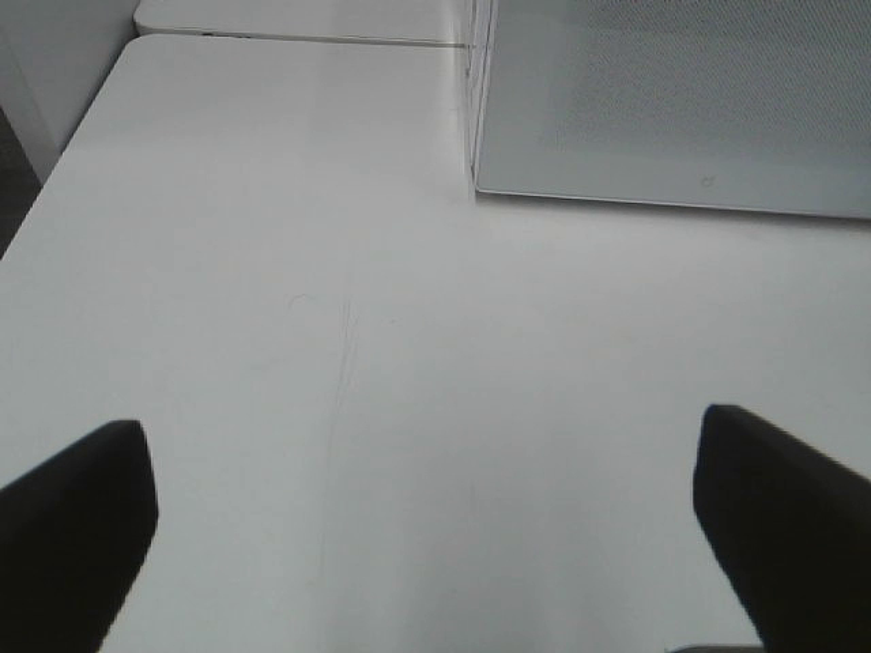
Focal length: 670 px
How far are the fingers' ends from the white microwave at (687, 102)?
41.1 centimetres.
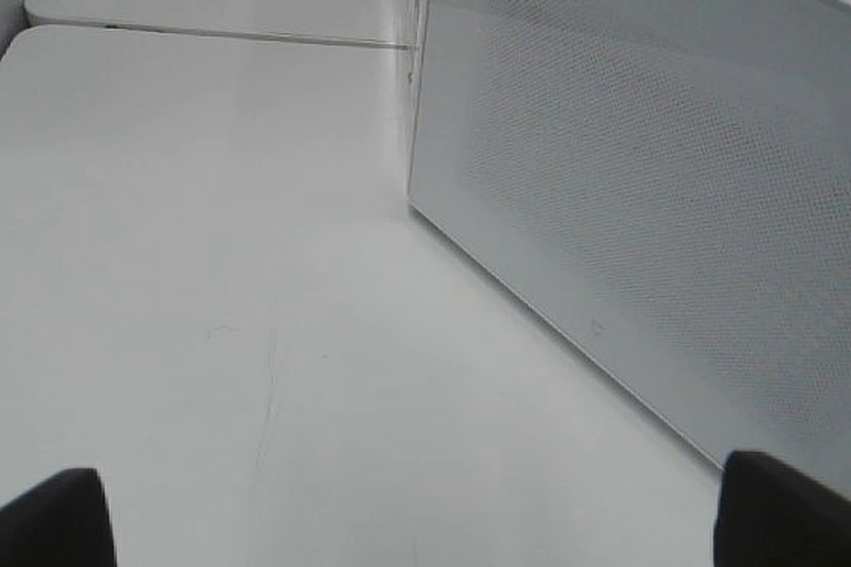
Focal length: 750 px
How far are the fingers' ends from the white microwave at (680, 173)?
28.8 centimetres.
